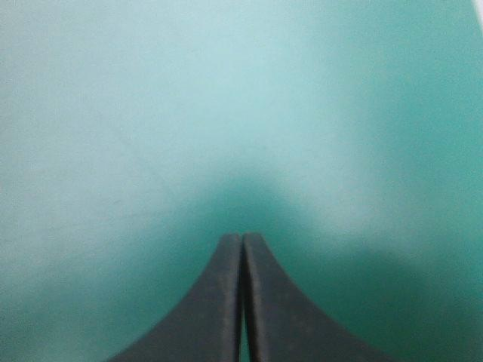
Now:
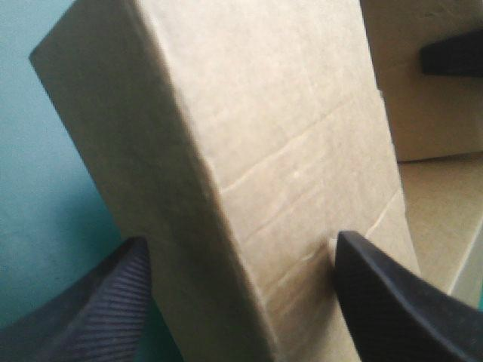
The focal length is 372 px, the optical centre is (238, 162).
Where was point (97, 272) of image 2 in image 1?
on the gripper
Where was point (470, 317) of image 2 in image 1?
on the gripper
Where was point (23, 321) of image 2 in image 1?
on the gripper
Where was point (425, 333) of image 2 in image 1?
on the gripper
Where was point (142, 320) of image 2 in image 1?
on the gripper
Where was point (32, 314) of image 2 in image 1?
on the gripper
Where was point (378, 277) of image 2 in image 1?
on the gripper
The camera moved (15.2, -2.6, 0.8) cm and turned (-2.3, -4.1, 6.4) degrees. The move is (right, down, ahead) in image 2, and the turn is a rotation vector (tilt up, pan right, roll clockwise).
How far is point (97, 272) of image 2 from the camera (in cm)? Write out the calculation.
In image 1: it moves with the camera, so can't triangulate
Estimated depth: about 9.3 cm
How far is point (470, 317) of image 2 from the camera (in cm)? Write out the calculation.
In image 1: it moves with the camera, so can't triangulate
Estimated depth: about 7.0 cm
